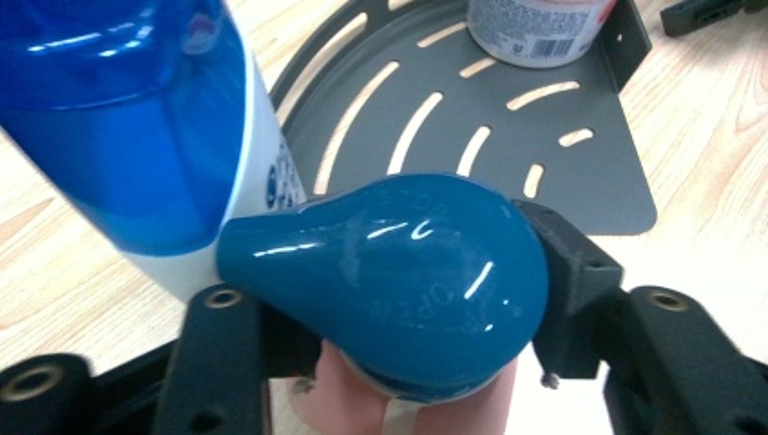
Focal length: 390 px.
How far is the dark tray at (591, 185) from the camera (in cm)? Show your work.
Physical size ≈ 21.6 cm
Opposite edges: (285, 116), (624, 116)
Size in pixels = 624 - 285 = 339 px
Distance from the camera = focal length × physical size / size in pixels = 390 × 21.6 / 339 = 24.8 cm
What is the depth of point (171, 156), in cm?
6.2
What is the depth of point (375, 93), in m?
0.262
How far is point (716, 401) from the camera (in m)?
0.050
